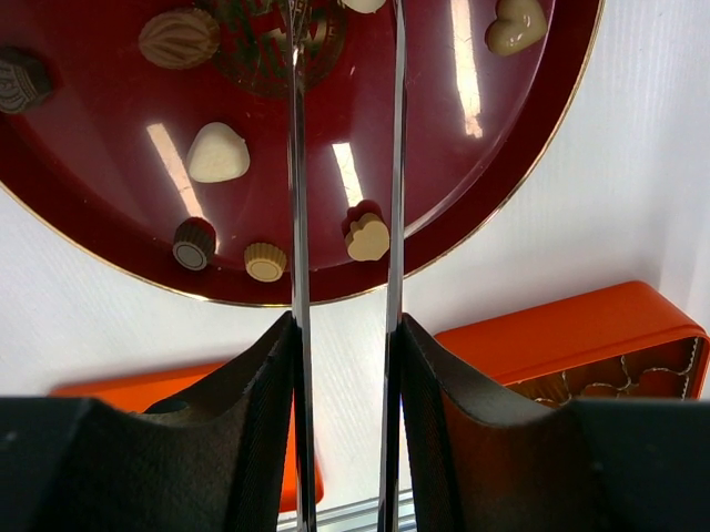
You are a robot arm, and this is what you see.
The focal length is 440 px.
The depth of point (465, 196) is 258 millimeters.
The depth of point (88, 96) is 212 millimeters.
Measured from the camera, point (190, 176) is 239 millimeters away.
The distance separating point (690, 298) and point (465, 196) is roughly 220 millimeters.
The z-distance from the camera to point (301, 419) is 129 millimeters.
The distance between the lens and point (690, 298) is 335 millimeters.
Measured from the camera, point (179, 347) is 303 millimeters away.
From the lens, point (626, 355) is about 300 millimeters away.
